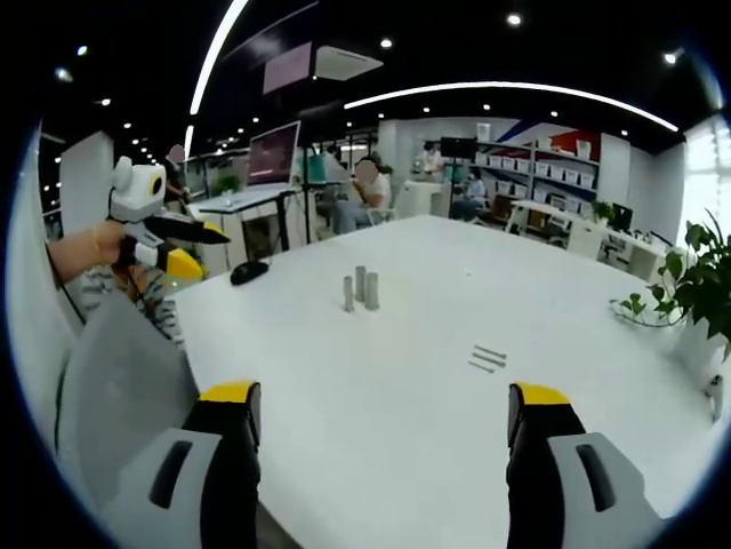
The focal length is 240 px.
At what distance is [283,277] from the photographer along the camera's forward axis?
54.9 cm

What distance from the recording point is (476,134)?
450.8cm

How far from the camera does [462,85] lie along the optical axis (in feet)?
9.798

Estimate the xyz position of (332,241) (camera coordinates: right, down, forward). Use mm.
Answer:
(-147, -123, 793)

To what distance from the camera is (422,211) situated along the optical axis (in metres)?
3.623

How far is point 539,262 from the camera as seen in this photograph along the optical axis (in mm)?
678

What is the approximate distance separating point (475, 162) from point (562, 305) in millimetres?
5326

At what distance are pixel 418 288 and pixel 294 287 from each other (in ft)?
0.880

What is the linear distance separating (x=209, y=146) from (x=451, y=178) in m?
5.216

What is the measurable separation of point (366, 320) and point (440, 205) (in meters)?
3.957

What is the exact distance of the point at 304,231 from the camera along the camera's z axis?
2293 mm

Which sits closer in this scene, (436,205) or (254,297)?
(254,297)

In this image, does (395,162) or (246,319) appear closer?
(246,319)

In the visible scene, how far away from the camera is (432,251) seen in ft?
2.378

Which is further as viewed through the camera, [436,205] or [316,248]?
[436,205]

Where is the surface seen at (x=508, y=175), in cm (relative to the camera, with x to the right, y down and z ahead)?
(282.0, -221.3, 430.1)

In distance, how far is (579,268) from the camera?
0.650 meters
